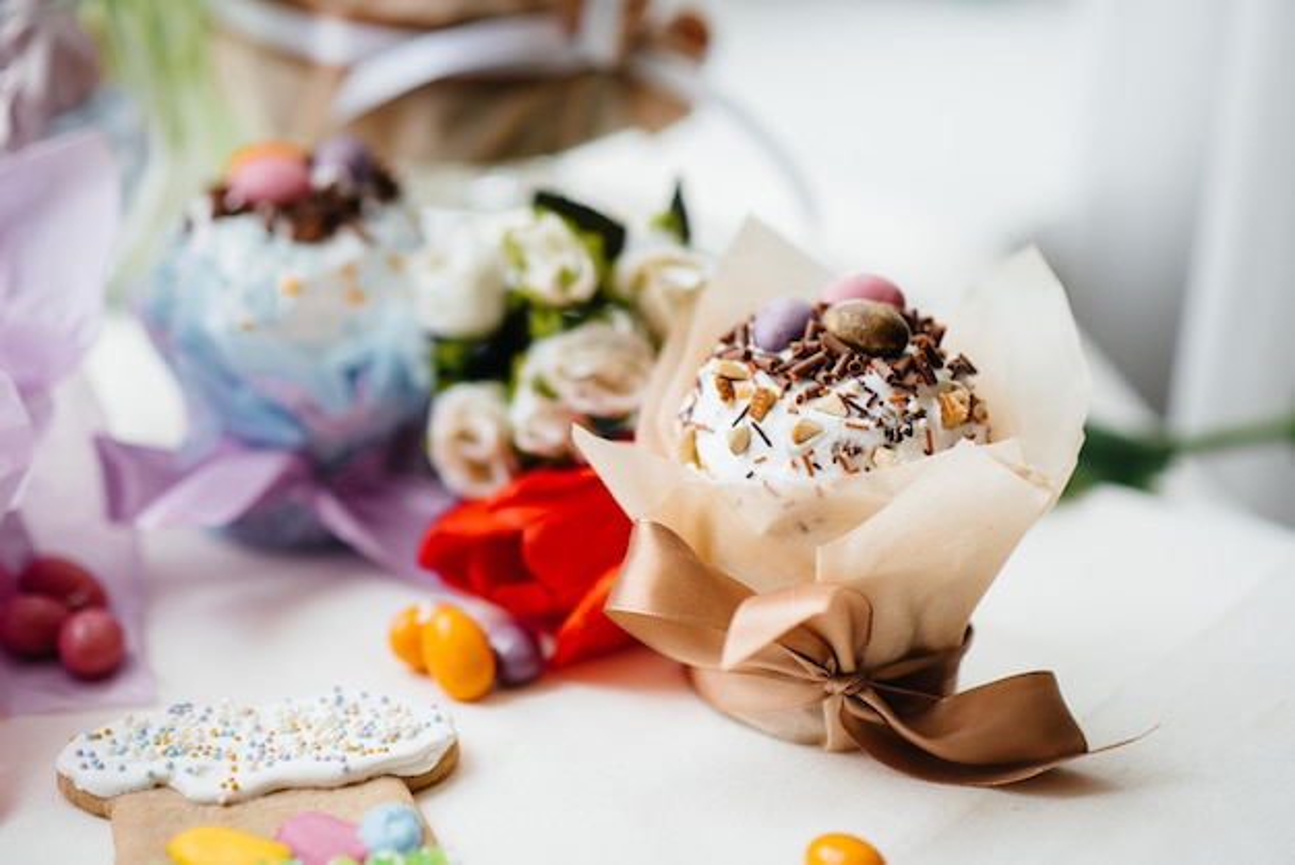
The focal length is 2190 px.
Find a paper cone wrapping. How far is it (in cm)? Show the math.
Location: (890, 508)
Opposite edges: (634, 516), (1085, 408)
Apparent size = √((1085 − 634)² + (516 − 408)²) = 464 px
True size ≈ 12.8 cm
Depth = focal length × true size ÷ apparent size = 2190 × 12.8 ÷ 464 = 60.4 cm
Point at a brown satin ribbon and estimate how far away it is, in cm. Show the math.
Location: (834, 669)
Opposite edges: (615, 586), (1087, 752)
Apparent size = √((1087 − 615)² + (752 − 586)²) = 500 px
True size ≈ 13.7 cm
Depth = focal length × true size ÷ apparent size = 2190 × 13.7 ÷ 500 = 60.0 cm
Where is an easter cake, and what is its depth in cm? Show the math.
Location: (294, 323)
Opposite edges: (294, 145), (294, 547)
Apparent size = 547 − 145 = 402 px
True size ≈ 12.9 cm
Depth = focal length × true size ÷ apparent size = 2190 × 12.9 ÷ 402 = 70.3 cm
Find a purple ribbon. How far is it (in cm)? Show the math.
Location: (269, 483)
Opposite edges: (104, 470), (452, 503)
Apparent size = √((452 − 104)² + (503 − 470)²) = 350 px
True size ≈ 11.3 cm
Depth = focal length × true size ÷ apparent size = 2190 × 11.3 ÷ 350 = 70.7 cm
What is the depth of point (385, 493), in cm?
73.3
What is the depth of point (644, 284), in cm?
68.7
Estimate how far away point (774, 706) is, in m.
0.617
